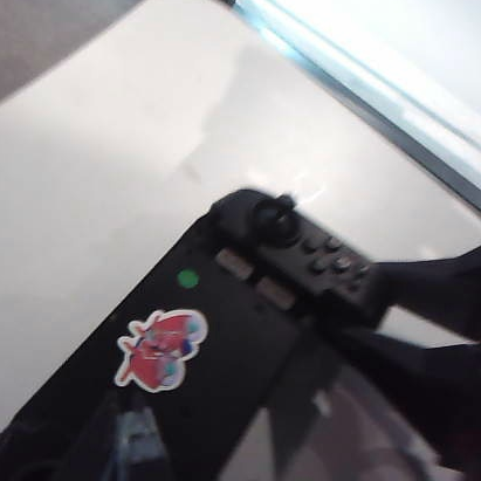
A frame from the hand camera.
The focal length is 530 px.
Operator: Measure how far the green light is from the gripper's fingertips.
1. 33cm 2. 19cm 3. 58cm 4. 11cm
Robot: 2
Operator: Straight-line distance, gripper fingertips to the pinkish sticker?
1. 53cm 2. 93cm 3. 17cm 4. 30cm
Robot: 3
